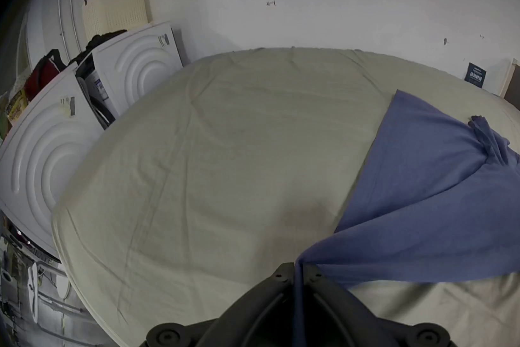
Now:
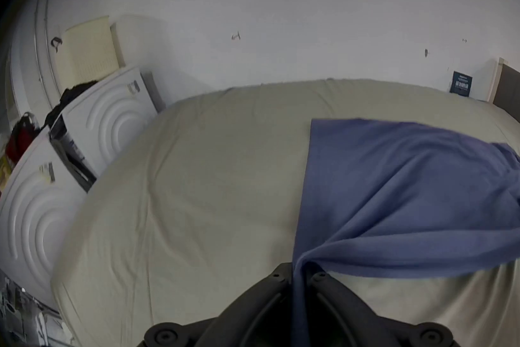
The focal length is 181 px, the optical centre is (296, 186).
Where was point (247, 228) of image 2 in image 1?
[305, 121]
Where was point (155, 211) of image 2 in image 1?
[200, 117]
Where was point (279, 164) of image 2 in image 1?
[326, 89]
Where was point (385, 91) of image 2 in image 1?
[407, 65]
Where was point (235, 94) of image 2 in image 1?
[268, 51]
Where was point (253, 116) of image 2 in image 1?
[293, 64]
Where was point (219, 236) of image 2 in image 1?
[277, 126]
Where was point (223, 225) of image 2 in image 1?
[281, 119]
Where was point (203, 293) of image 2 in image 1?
[261, 166]
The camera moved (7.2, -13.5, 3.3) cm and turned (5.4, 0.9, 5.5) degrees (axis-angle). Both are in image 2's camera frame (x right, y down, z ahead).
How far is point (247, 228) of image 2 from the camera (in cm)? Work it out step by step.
Same point in image 1: (305, 121)
Lens distortion: small
Corrected for the turn = (305, 121) rotated by (-5.4, -0.9, -5.5) degrees = (297, 139)
Disparity in y = 139 - 228 = -89 px
Pixels from centre = 139 - 186 = -47 px
Depth = (focal length * move down - pixels from centre * move ahead) / disparity = (181 * (-13.5) - (-47) * 3.3) / (-89) = (-2443.5 - (-155.1)) / (-89) = -2288.4 / (-89) = 25.7 cm
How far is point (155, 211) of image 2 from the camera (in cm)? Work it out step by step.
Same point in image 1: (200, 117)
Lens distortion: too large to triangulate
Depth by eye ≈ 28.1 cm
